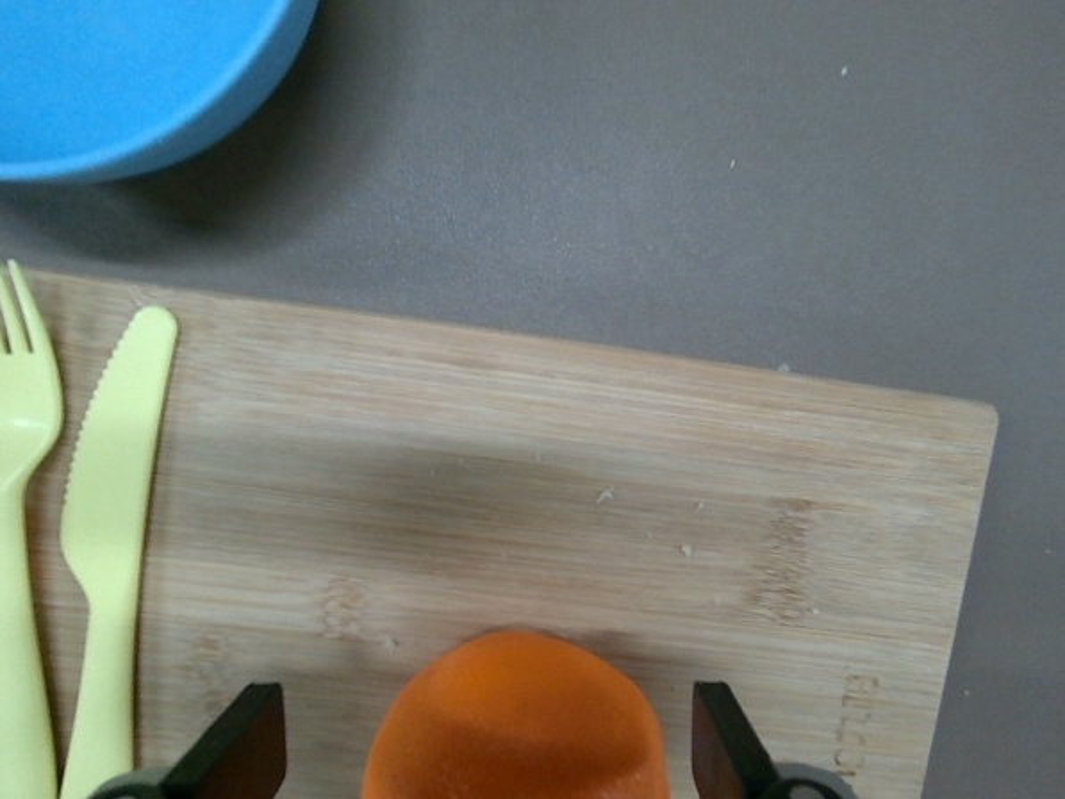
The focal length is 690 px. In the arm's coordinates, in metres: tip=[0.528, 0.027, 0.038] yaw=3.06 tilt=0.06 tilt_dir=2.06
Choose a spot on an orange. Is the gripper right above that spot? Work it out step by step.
Orange: pixel (514, 749)
Going straight down, the gripper lands at: (490, 696)
Gap right in the image ~ 0.005 m
Gap up in the image ~ -0.004 m
Image right, in the arm's axes = (cos(yaw), sin(yaw)) = (cos(3.06), sin(3.06)) = (-0.997, 0.082)
Image up, in the arm's axes = (-sin(yaw), cos(yaw)) = (-0.082, -0.997)
Move = gap right * image right + gap up * image up = 0.005 * (-0.997, 0.082) + (-0.004) * (-0.082, -0.997) = (-0.005, 0.004) m
New position = tip + move = (0.528, 0.027) + (-0.005, 0.004) = (0.523, 0.031) m
Distance to move = sqrt((-0.005)**2 + 0.004**2) = 0.006 m
Lined up (within 0.02 m)? 0.006 < 0.02, so yes
